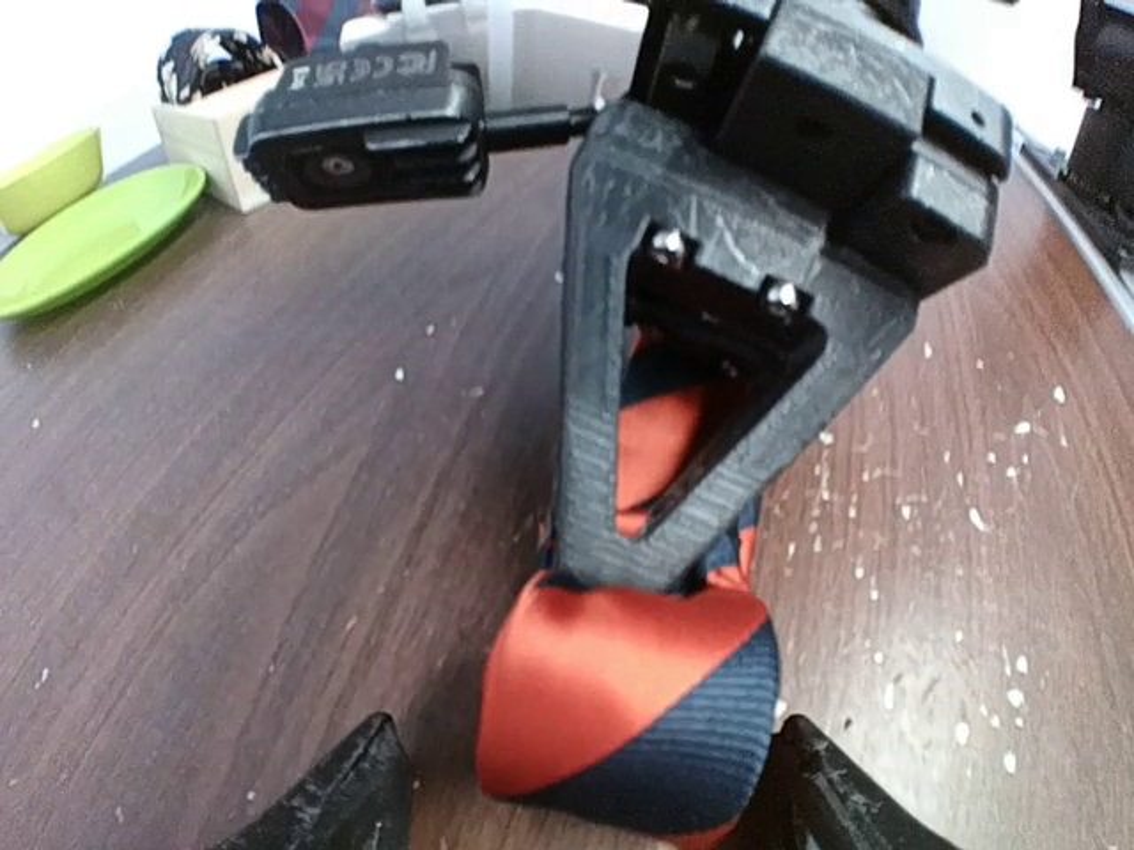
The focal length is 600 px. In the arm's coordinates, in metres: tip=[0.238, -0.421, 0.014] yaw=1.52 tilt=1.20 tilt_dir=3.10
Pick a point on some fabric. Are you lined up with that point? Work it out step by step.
Fabric: pixel (628, 712)
Spot straight below the gripper: (588, 752)
Gap right in the image: about 0.005 m
Gap up in the image: about -0.005 m (measured parallel to the ground, though from here the point appears above the landing spot)
Image right, in the arm's axes = (cos(yaw), sin(yaw)) = (cos(1.52), sin(1.52)) = (0.051, 0.999)
Image up, in the arm's axes = (-sin(yaw), cos(yaw)) = (-0.999, 0.051)
Move = gap right * image right + gap up * image up = 0.005 * (0.051, 0.999) + (-0.005) * (-0.999, 0.051) = (0.005, 0.005) m
New position = tip + move = (0.238, -0.421) + (0.005, 0.005) = (0.243, -0.416) m
Distance to move = sqrt(0.005^2 + 0.005^2) = 0.007 m
Lined up (within 0.02 m)? 0.007 < 0.02, so yes
